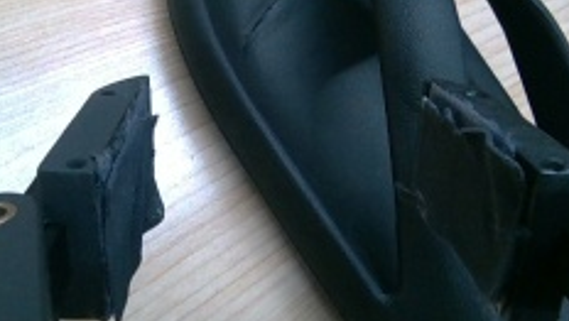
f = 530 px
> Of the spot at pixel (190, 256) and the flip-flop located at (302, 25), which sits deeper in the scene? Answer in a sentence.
Of the two, the spot at pixel (190, 256) and the flip-flop located at (302, 25), the farther is the flip-flop located at (302, 25).
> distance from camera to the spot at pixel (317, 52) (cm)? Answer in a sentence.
Looking through the camera, the spot at pixel (317, 52) is about 19.9 cm away.
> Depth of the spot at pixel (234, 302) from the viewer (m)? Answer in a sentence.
Along the camera's viewing axis, the spot at pixel (234, 302) is 0.173 m out.
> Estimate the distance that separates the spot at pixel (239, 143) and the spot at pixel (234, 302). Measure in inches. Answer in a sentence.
Measured point to point, the spot at pixel (239, 143) and the spot at pixel (234, 302) are 2.0 in apart.
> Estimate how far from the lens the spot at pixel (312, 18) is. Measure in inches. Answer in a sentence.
The depth of the spot at pixel (312, 18) is 8.0 in.
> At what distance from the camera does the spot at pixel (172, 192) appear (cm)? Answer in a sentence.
Along the camera's viewing axis, the spot at pixel (172, 192) is 17.5 cm out.
